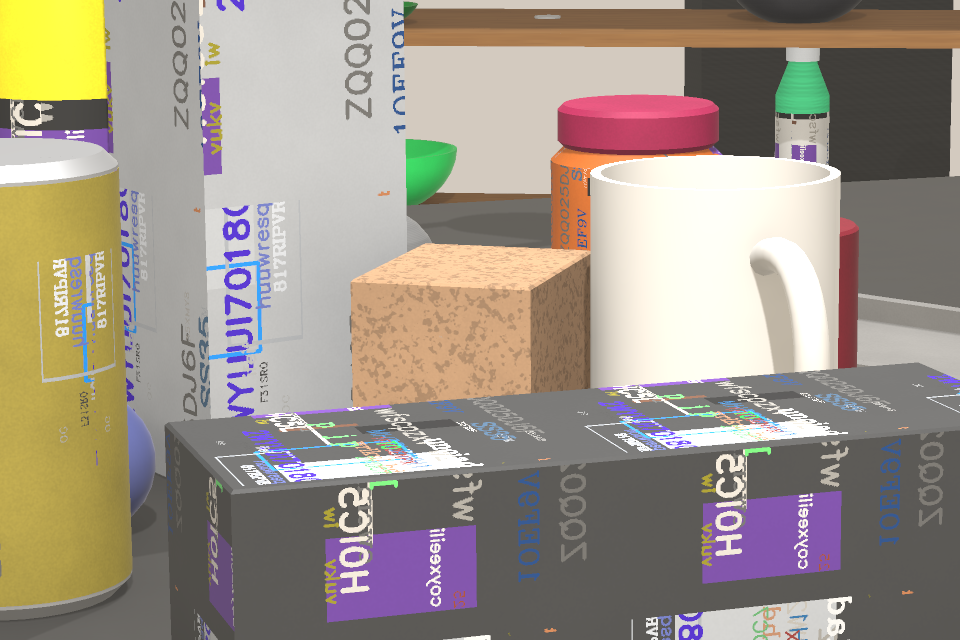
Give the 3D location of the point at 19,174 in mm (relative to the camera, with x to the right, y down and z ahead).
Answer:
(-119, -38, 734)

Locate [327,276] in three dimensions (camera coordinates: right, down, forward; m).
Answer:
(-0.048, -0.014, 0.890)

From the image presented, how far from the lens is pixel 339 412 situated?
0.683 meters

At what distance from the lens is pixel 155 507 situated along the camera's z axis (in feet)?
2.861

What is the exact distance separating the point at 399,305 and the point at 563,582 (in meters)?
0.219

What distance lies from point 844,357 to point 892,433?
10.64 inches

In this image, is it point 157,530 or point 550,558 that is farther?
point 157,530

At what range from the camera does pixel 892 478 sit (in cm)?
65.8

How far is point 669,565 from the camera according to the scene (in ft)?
2.115

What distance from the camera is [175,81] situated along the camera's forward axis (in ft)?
2.852

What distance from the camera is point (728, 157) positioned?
0.879 m

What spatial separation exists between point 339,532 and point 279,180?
0.273 meters

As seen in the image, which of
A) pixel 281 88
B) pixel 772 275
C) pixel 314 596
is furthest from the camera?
pixel 281 88

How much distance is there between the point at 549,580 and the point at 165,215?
288mm

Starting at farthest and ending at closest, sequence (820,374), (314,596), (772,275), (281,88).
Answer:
(281,88)
(772,275)
(820,374)
(314,596)

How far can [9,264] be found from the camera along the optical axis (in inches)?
28.96

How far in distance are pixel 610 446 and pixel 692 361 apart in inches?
7.01

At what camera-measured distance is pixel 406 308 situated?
2.764ft

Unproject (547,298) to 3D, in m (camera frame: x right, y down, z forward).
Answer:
(0.020, -0.006, 0.847)

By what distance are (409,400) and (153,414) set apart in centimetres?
10.4

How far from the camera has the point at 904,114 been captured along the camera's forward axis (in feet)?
11.768

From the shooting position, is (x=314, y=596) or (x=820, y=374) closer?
(x=314, y=596)

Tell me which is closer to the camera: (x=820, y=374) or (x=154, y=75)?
(x=820, y=374)
